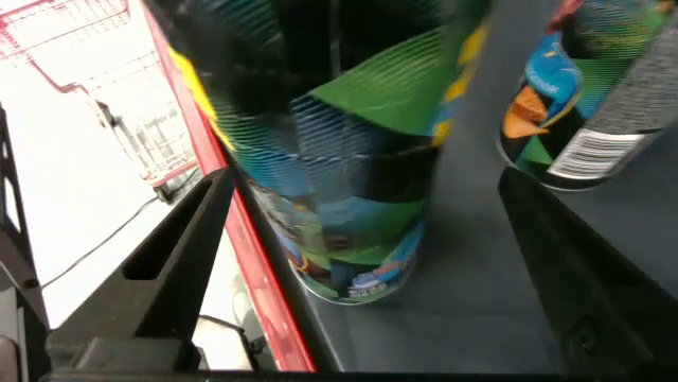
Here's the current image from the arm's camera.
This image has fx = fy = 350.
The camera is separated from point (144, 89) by 1.438 m.
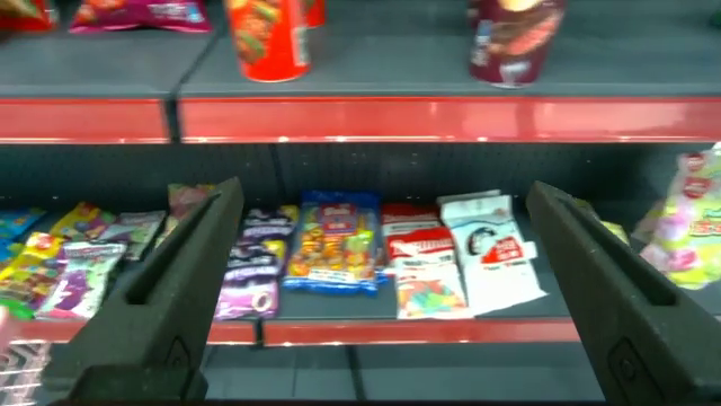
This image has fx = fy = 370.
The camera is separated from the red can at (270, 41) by 0.328 m.
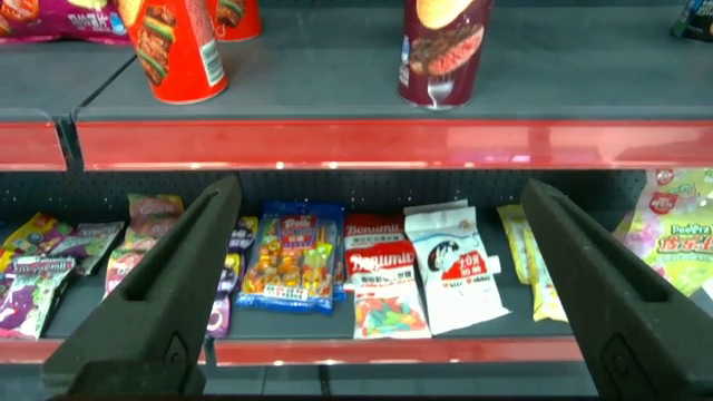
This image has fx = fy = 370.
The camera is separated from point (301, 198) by 0.763 m.
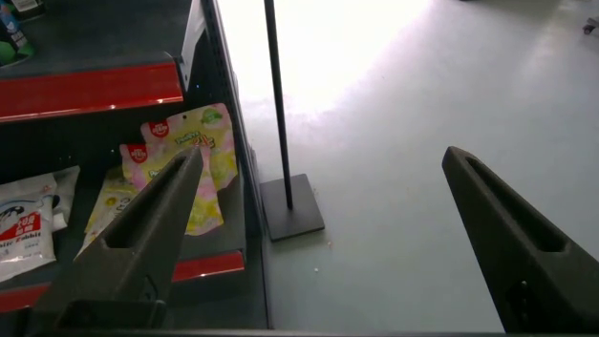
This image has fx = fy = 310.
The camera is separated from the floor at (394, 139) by 1.584 m.
